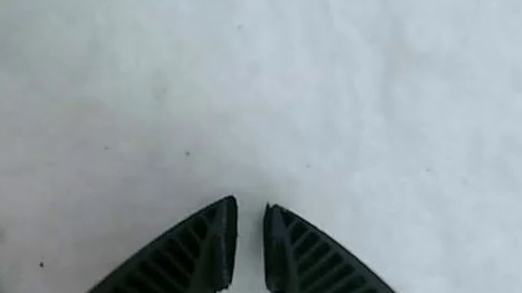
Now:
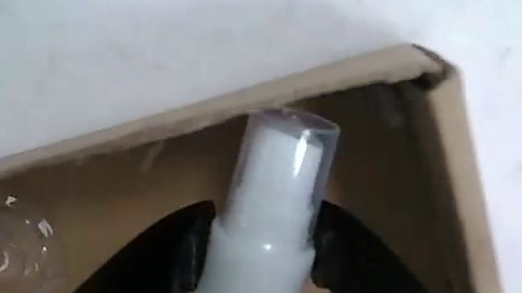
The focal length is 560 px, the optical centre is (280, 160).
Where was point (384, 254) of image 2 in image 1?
on the gripper
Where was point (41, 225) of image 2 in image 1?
out of view
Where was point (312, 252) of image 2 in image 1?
moved
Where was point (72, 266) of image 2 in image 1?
out of view
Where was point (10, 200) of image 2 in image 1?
out of view
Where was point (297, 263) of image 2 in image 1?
out of view
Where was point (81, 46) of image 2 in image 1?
out of view
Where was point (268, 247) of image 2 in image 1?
out of view
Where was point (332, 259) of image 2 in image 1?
on the gripper
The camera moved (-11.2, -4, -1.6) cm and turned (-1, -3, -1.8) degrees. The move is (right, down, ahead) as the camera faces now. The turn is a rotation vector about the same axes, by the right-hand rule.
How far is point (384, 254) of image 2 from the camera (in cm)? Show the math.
In image 1: it moves with the camera, so can't triangulate
Estimated depth ≈ 11.8 cm
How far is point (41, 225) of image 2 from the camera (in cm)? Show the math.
In image 1: out of view, so can't triangulate
Estimated depth ≈ 16.2 cm
